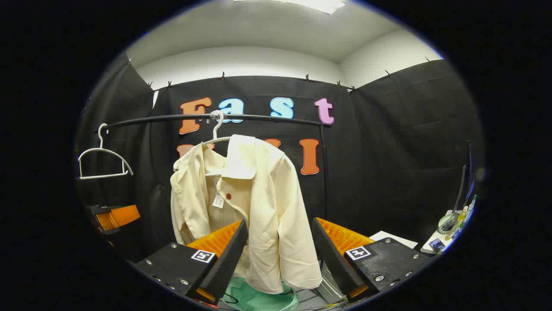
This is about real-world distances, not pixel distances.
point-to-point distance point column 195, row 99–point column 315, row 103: 42.1 inches
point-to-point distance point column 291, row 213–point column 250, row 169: 5.4 inches
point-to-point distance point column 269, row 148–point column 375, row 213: 55.3 inches
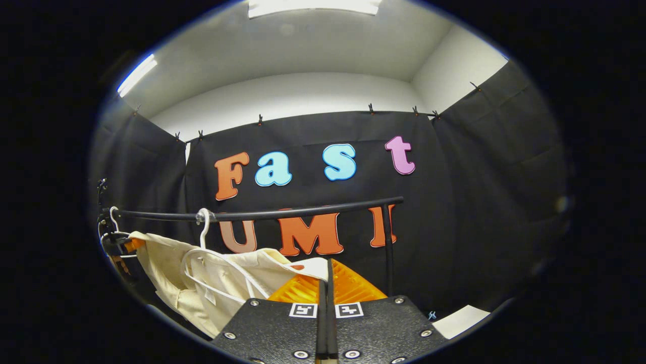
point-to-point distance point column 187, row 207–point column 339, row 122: 51.6 inches
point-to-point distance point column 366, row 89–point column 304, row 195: 63.7 inches
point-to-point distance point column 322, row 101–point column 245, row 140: 35.7 inches
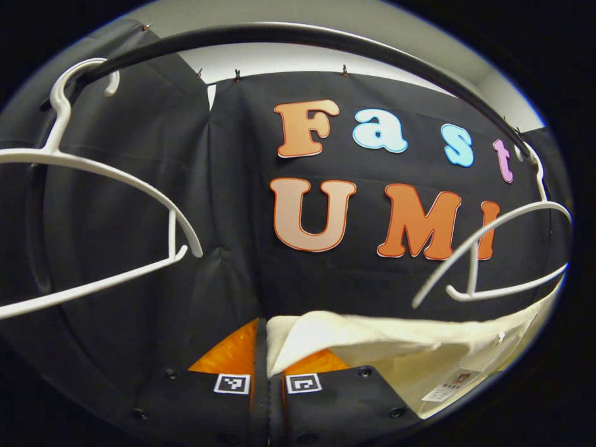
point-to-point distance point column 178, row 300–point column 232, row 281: 11.2 inches
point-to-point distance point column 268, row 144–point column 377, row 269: 27.8 inches
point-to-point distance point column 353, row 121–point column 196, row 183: 26.8 inches
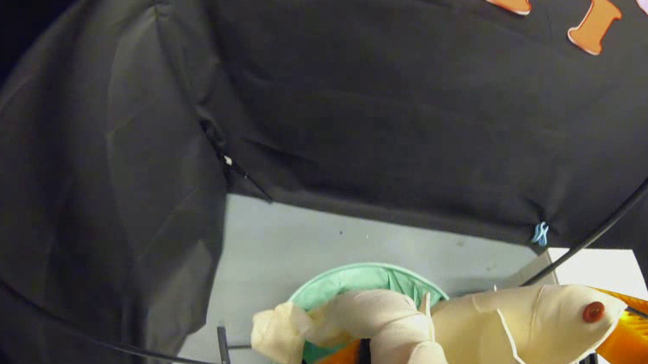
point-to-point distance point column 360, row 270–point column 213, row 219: 26.7 inches
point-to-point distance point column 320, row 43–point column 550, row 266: 31.2 inches
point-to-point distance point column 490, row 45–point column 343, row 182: 27.7 inches
